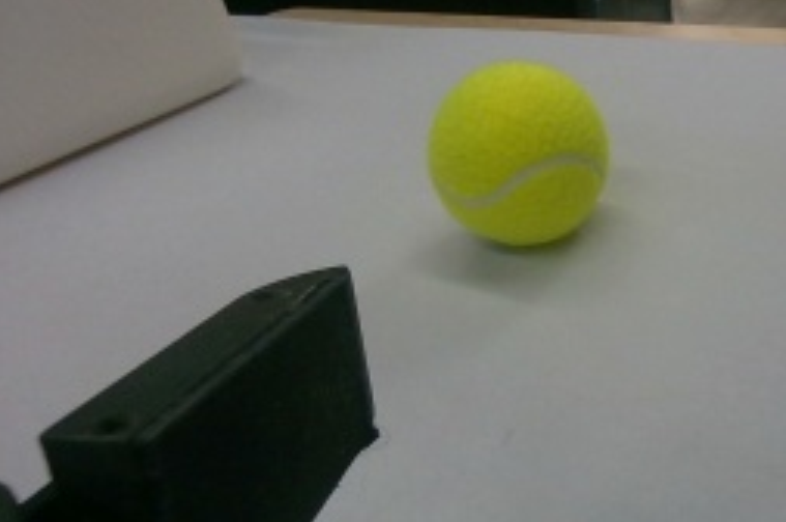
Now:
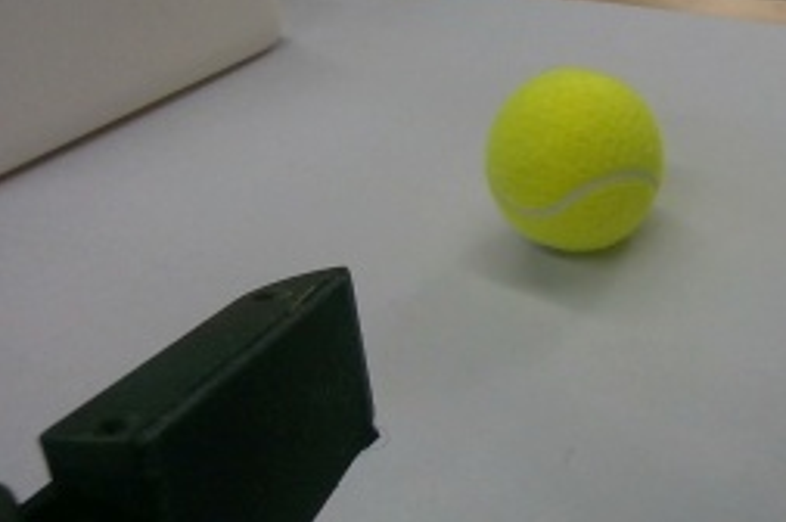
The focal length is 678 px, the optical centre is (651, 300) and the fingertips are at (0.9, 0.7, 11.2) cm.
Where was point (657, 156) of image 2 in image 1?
[599, 143]
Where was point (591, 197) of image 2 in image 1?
[532, 182]
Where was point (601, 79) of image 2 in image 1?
[540, 69]
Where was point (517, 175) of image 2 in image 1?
[456, 163]
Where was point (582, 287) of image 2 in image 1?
[530, 279]
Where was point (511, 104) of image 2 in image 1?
[450, 95]
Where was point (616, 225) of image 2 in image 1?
[561, 214]
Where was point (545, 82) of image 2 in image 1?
[483, 72]
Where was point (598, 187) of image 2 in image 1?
[538, 172]
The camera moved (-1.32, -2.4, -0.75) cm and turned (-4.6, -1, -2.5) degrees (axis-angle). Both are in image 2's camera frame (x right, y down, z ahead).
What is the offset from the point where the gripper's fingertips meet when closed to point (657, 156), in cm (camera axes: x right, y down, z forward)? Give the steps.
Same point in image 1: (599, 143)
Lens distortion: small
Without the rotation = (599, 143) rotated by (4.6, 1, 2.5) degrees = (618, 83)
Shift in y = 83 − 156 = -73 px
Pixels from centre = 83 − 300 = -217 px
Depth = (focal length × move down − pixels from centre × move ahead) / shift = (678 × (-2.4) − (-217) × (-0.75)) / (-73) = (-1627.2 − 162.75) / (-73) = -1789.95 / (-73) = 24.5 cm
Right of the camera = (x − centre x) × depth / focal length = (657 − 651) × 24.5 / 678 = 0.2 cm
Down from the camera = (y − centre y) × depth / focal length = (156 − 300) × 24.5 / 678 = -5.2 cm
Offset = (right, down, depth) − fingertips = (0.2, -5.2, 24.5) − (0.9, 0.7, 11.2) = (-0.7, -5.9, 13.3) cm
Between the fingers? no
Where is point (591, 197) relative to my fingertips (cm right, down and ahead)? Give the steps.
Same point in image 1: (532, 182)
Lens distortion: small
Without the rotation = (532, 182) rotated by (4.6, 1, 2.5) degrees = (549, 120)
Shift in y = 120 − 197 = -77 px
Pixels from centre = 120 − 300 = -180 px
Depth = (focal length × move down − pixels from centre × move ahead) / shift = (678 × (-2.4) − (-180) × (-0.75)) / (-77) = (-1627.2 − 135) / (-77) = -1762.2 / (-77) = 22.9 cm
Right of the camera = (x − centre x) × depth / focal length = (591 − 651) × 22.9 / 678 = -2.0 cm
Down from the camera = (y − centre y) × depth / focal length = (197 − 300) × 22.9 / 678 = -3.5 cm
Offset = (right, down, depth) − fingertips = (-2.0, -3.5, 22.9) − (0.9, 0.7, 11.2) = (-2.9, -4.2, 11.7) cm
Between the fingers? no
